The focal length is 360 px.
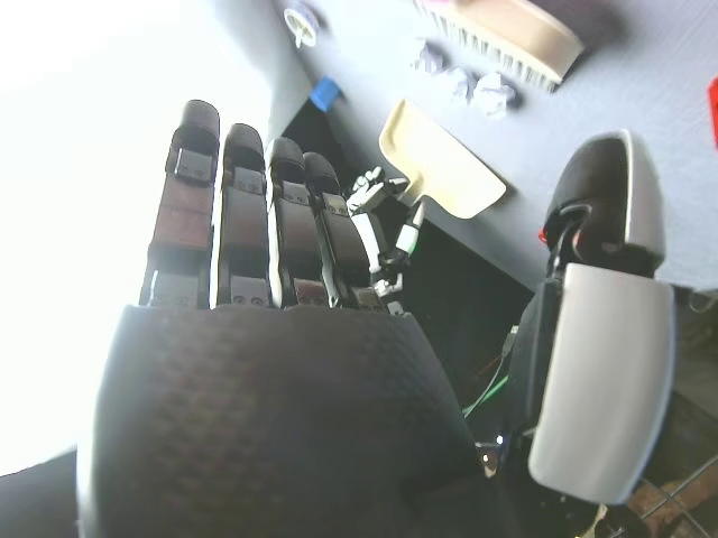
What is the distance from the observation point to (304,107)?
2.037ft

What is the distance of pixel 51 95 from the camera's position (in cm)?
36.5

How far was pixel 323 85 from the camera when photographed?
0.529 m

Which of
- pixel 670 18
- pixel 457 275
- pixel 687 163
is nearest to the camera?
pixel 670 18

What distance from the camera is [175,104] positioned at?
1.483 ft

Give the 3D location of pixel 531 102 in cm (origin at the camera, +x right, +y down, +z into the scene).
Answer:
(15.1, -16.4, 30.8)

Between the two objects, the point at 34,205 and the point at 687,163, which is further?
the point at 34,205

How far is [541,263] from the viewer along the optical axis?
621mm

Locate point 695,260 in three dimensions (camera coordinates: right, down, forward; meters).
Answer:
(0.337, -0.028, 0.342)

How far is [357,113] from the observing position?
571 mm

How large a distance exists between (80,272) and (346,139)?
510 mm

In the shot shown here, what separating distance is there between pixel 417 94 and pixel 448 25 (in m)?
0.122

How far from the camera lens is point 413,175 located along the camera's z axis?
1.909 ft

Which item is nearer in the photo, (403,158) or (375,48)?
(375,48)

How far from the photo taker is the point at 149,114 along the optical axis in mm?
441

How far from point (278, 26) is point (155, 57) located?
16.8cm

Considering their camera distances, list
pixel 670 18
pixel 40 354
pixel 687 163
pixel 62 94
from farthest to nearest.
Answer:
pixel 40 354
pixel 62 94
pixel 687 163
pixel 670 18

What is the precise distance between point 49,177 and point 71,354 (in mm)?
270

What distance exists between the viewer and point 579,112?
28.3 cm

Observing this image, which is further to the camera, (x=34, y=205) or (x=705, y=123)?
(x=34, y=205)

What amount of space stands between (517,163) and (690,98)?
0.637 feet

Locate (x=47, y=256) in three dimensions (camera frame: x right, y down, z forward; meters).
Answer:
(-0.405, -0.042, 0.443)

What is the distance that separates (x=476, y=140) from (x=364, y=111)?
8.29 inches
